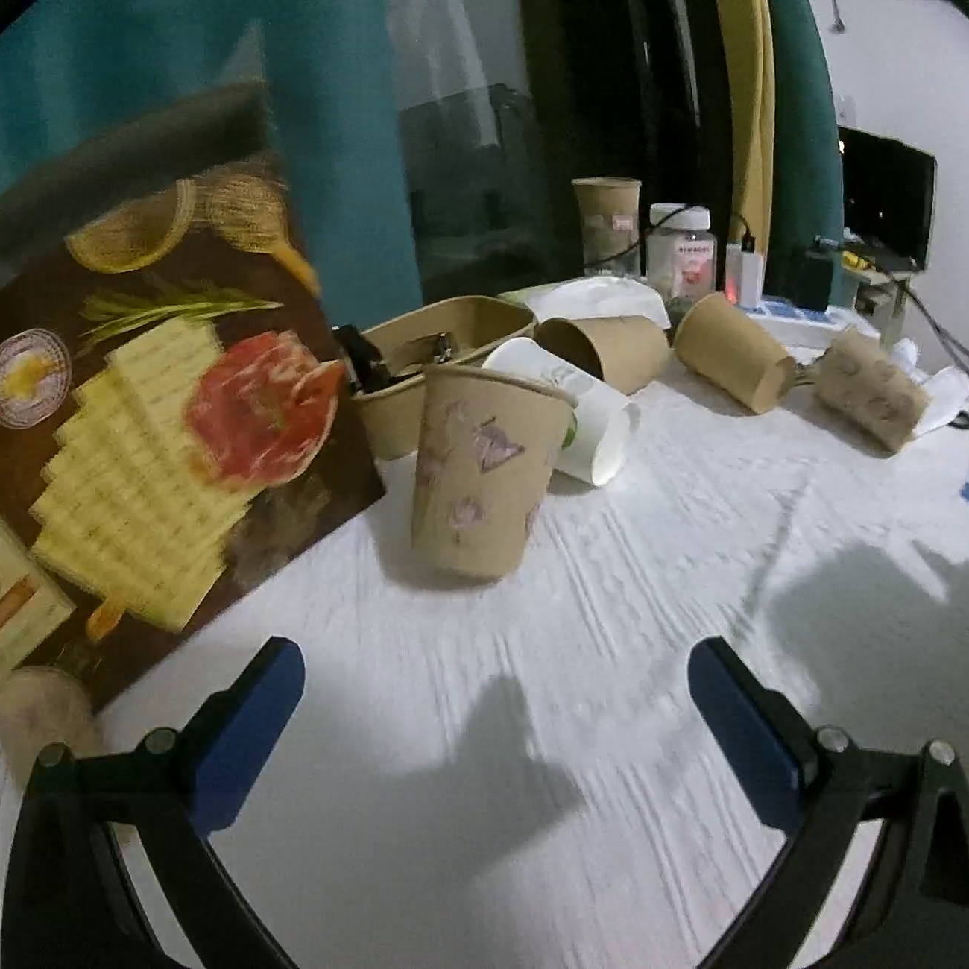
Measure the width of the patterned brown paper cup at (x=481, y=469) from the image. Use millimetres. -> 59 mm
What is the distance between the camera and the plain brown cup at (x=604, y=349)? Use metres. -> 0.270 m
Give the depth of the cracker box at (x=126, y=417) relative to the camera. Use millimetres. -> 154 mm
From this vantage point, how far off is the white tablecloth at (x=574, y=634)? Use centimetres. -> 20.2 cm
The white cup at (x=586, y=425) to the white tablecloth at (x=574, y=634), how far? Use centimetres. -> 10.7 cm
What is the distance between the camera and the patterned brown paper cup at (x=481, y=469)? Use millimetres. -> 187 mm
